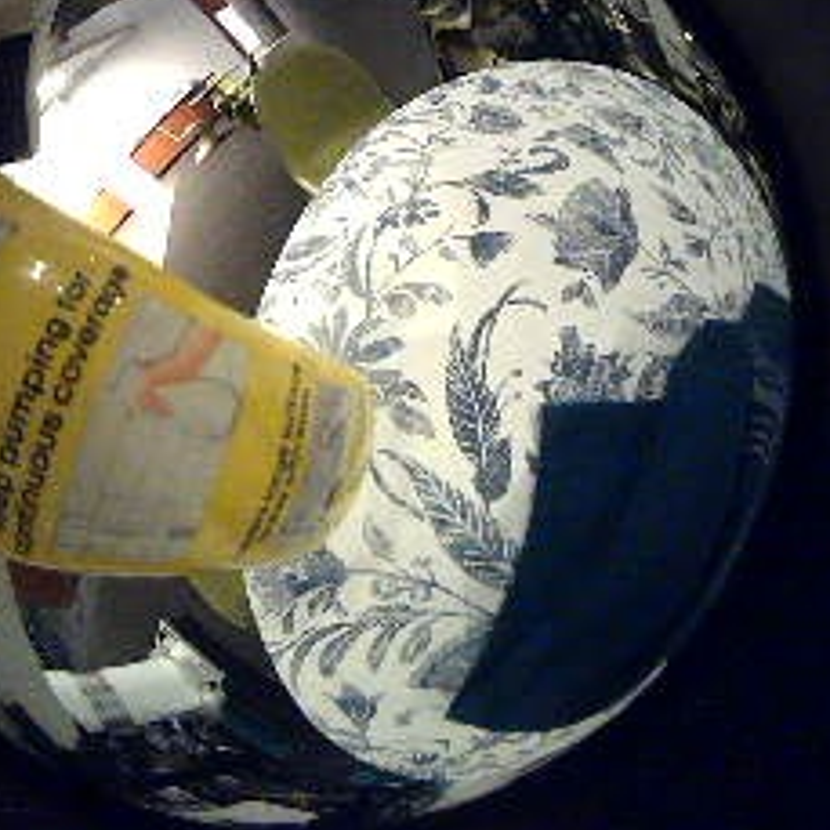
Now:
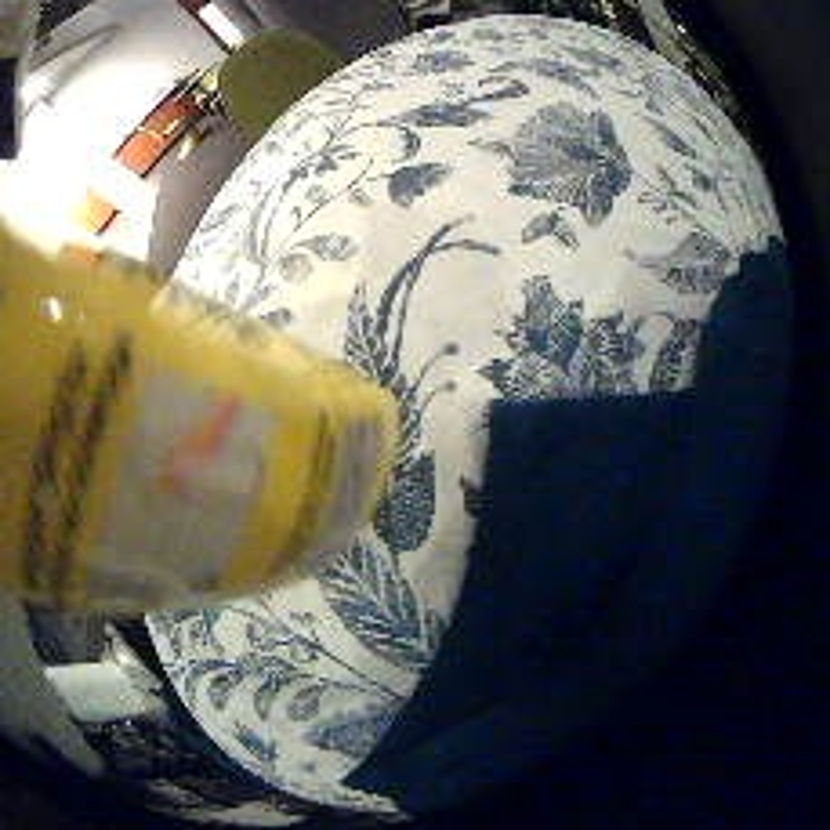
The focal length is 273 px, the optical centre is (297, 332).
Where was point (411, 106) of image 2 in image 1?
[478, 170]
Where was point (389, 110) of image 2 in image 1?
[461, 171]
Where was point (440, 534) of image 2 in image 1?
[515, 488]
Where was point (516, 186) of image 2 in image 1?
[558, 257]
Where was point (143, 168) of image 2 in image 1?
[158, 169]
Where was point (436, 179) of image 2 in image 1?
[504, 245]
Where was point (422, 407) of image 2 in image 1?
[500, 409]
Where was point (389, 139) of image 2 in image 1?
[465, 202]
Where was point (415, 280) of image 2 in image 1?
[494, 325]
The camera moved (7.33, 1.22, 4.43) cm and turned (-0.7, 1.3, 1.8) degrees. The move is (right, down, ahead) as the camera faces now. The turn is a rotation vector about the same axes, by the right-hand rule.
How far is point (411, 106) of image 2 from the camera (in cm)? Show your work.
Same point in image 1: (478, 170)
Lens distortion: too large to triangulate
Depth ≈ 16.2 cm
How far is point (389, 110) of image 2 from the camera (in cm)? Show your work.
Same point in image 1: (461, 171)
Lens distortion: too large to triangulate
Depth ≈ 17.1 cm
